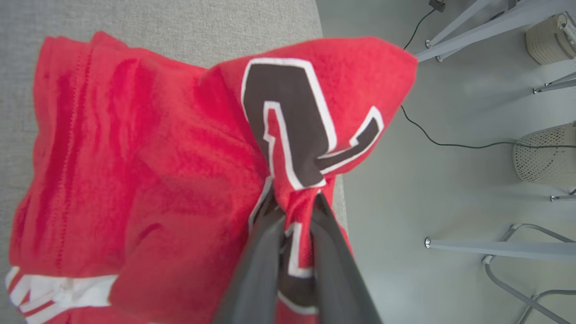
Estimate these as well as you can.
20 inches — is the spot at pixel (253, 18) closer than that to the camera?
yes
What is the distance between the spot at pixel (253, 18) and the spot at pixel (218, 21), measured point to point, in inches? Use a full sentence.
From the spot at pixel (253, 18) to the spot at pixel (218, 21) it is 1.7 inches.
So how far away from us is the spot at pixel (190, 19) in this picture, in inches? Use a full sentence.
Seen from the camera, the spot at pixel (190, 19) lies at a depth of 7.9 inches.
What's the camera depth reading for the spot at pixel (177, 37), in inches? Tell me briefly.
The depth of the spot at pixel (177, 37) is 7.6 inches.
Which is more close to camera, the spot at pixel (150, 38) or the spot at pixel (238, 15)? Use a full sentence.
For the spot at pixel (150, 38) versus the spot at pixel (238, 15), closer to the camera is the spot at pixel (150, 38).
